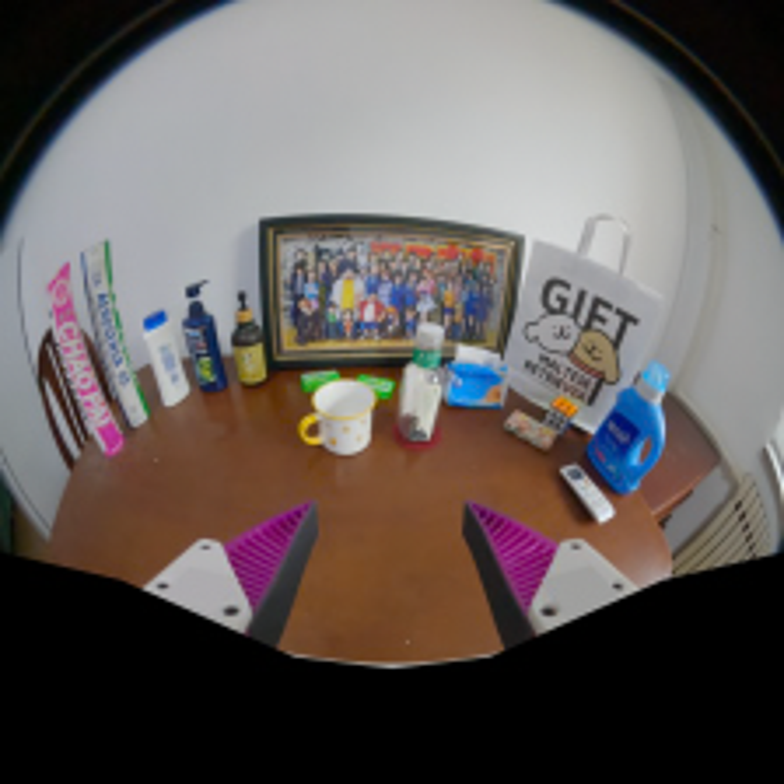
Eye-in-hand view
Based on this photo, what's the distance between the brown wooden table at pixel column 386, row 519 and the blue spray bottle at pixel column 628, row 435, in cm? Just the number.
43.4
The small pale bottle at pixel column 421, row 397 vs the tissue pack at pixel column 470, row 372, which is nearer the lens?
small pale bottle
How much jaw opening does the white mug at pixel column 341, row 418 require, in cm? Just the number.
8.3
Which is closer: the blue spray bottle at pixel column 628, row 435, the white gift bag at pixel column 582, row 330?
blue spray bottle
